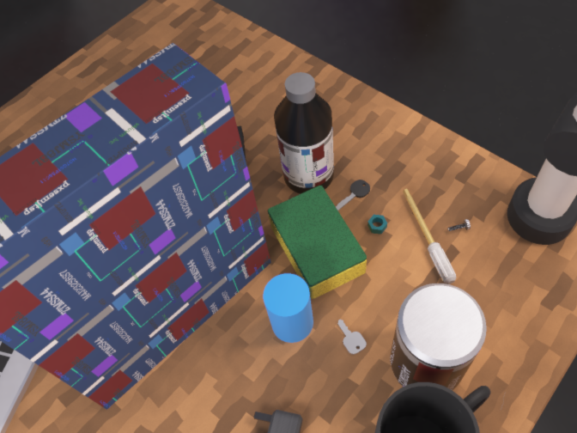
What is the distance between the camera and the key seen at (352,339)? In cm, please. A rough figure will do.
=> approximately 59 cm
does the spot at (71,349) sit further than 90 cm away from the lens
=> nope
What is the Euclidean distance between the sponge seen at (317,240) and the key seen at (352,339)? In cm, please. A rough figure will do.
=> approximately 11 cm
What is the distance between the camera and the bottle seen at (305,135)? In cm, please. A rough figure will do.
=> approximately 59 cm
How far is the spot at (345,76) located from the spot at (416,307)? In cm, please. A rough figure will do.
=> approximately 40 cm
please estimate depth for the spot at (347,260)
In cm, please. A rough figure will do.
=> approximately 60 cm
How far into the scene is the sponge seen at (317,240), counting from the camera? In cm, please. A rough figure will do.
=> approximately 61 cm
